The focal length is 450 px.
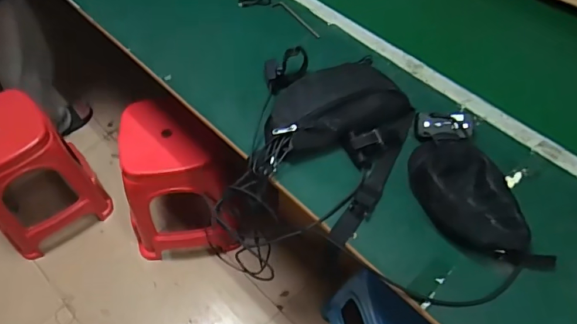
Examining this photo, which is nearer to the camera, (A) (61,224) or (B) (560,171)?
(B) (560,171)

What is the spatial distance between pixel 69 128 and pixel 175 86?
3.401ft

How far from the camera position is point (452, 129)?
868mm

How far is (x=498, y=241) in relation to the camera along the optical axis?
0.731 meters

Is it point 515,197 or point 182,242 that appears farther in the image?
point 182,242

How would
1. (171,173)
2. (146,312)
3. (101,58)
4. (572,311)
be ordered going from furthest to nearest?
1. (101,58)
2. (146,312)
3. (171,173)
4. (572,311)

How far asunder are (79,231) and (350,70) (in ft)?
3.725

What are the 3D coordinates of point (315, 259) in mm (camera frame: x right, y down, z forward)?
(82, 313, 1437)

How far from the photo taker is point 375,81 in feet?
2.876

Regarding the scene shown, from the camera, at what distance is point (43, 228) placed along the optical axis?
142.6 centimetres

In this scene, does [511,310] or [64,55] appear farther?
[64,55]

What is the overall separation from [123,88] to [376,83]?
4.087ft

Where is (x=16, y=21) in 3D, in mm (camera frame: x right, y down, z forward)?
(-820, -422, 1305)

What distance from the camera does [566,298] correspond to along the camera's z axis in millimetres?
729

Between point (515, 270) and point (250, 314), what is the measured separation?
889mm

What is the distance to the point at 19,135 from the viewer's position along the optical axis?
1.213 meters

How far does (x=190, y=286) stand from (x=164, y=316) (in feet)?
0.415

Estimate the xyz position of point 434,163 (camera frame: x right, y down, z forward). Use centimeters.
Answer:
(24.1, 0.3, 77.2)

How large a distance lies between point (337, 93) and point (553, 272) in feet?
1.493

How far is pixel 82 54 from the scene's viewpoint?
67.34 inches

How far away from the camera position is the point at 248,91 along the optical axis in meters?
0.917

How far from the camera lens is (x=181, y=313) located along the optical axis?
4.631ft

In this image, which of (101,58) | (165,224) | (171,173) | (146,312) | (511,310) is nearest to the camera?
(511,310)
